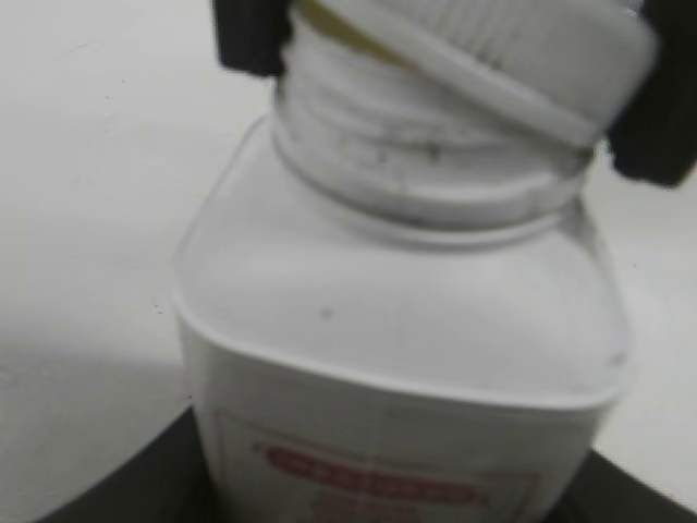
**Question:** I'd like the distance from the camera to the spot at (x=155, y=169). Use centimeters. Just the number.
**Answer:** 23.7

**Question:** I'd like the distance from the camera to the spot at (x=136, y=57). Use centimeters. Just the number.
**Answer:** 31.9

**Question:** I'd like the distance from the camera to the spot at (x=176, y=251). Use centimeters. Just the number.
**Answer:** 19.6

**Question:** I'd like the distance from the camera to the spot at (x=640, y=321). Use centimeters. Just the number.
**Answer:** 20.3

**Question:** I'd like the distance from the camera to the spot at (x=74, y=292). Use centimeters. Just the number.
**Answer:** 17.8

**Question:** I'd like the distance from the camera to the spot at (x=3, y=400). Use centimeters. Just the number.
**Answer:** 14.6

